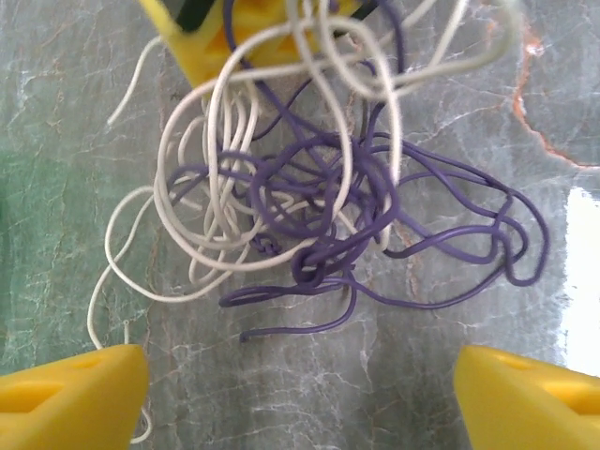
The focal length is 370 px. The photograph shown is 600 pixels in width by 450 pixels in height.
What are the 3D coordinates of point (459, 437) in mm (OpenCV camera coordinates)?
(54, 69, 119)

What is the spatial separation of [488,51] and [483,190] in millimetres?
58

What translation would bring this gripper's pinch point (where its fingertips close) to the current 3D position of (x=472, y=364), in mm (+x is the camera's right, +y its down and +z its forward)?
(40, -2, -8)

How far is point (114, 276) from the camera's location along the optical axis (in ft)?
0.54

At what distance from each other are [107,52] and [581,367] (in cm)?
25.1

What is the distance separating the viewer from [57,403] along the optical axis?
6.4cm

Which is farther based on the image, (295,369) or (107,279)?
(107,279)

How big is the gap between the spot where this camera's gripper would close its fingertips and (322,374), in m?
0.05

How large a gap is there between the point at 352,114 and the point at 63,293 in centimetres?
15.4

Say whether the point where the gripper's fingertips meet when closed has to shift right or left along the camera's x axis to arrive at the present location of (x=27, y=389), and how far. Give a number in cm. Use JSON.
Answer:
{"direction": "left", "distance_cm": 5.4}

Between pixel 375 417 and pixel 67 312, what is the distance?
0.461ft

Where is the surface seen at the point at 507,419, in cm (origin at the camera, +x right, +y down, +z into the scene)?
(4.2, 3.8, 7.2)

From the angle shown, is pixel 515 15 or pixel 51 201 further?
pixel 51 201

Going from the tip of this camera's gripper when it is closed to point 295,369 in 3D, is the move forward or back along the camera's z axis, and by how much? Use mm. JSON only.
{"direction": "forward", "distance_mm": 43}

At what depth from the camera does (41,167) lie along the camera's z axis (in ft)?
0.63

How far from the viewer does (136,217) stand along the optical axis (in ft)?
0.56

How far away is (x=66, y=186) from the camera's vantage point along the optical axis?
0.18 metres

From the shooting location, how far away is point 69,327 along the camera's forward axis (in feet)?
0.54

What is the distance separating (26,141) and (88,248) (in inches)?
3.12

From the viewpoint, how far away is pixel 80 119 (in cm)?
19.2

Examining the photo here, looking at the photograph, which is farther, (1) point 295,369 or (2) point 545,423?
(1) point 295,369

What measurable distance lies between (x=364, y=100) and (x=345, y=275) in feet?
0.24

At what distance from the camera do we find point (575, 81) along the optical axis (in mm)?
135

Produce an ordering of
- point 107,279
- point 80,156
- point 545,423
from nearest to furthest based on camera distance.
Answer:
point 545,423
point 107,279
point 80,156

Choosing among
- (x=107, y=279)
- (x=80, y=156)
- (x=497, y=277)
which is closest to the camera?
(x=497, y=277)

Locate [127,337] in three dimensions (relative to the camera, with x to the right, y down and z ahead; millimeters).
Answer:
(-72, 48, 157)

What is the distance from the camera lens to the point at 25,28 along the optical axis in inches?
8.64
